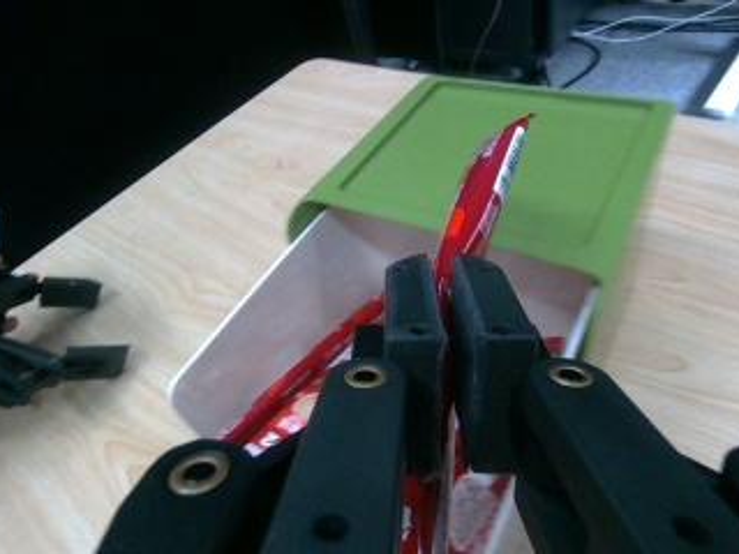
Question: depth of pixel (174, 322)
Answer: around 38.7 cm

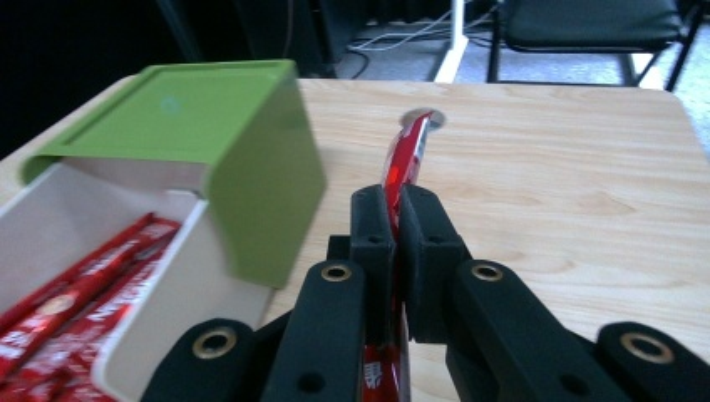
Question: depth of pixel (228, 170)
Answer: around 20.5 cm

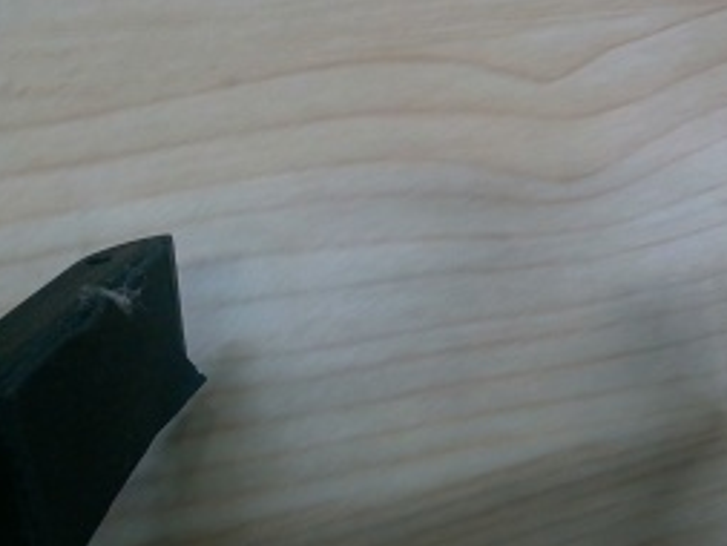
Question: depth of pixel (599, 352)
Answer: around 10.4 cm

